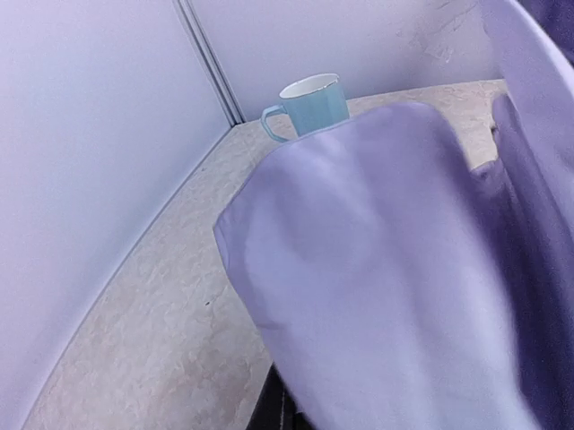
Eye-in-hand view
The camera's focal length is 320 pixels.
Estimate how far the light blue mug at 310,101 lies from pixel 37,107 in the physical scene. About 0.395 m
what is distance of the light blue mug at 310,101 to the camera About 0.366 m
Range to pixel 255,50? About 0.681 m
